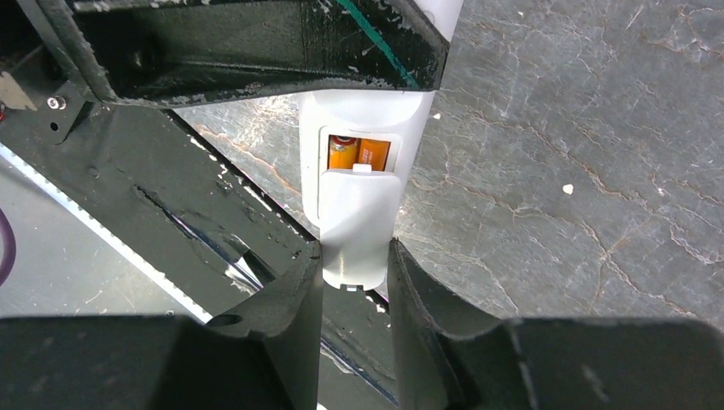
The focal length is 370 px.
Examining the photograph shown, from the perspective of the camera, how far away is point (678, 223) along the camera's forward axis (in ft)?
0.776

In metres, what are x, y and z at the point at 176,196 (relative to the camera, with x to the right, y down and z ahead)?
(-0.141, -0.007, 0.281)

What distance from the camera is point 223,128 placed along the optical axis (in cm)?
26.1

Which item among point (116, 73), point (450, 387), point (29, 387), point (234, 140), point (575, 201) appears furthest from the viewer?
point (234, 140)

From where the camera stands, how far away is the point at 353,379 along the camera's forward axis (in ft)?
1.026

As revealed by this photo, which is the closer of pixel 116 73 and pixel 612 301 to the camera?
pixel 116 73

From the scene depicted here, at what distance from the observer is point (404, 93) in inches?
4.25

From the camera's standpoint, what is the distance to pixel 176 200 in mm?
282

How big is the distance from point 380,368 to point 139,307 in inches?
8.56

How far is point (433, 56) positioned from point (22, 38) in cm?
8.7

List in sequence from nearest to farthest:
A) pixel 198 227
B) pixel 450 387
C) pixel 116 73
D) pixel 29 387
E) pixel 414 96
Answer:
pixel 29 387
pixel 450 387
pixel 116 73
pixel 414 96
pixel 198 227

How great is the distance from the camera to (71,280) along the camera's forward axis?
0.325 m

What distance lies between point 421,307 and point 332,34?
66mm

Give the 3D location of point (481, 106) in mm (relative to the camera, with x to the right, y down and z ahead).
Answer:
(76, -62, 231)

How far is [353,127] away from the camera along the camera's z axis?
0.114 m

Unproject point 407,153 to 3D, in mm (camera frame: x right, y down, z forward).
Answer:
(16, -17, 123)

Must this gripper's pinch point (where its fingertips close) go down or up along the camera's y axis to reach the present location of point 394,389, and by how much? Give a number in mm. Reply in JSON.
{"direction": "down", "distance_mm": 138}

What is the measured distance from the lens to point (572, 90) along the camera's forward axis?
0.221m

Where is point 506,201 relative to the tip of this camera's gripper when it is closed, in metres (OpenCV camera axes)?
(0.100, -0.020, 0.099)

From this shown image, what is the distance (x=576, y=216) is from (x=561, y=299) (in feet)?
0.211

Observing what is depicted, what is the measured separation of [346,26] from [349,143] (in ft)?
0.137

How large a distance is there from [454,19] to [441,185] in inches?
6.53

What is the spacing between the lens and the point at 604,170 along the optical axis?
0.763 ft

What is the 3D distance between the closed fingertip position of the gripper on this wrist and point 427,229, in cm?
12.4

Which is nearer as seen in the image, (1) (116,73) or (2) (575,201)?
(1) (116,73)

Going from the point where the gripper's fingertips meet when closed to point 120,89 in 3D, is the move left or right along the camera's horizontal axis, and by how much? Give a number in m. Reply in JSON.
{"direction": "left", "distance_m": 0.054}
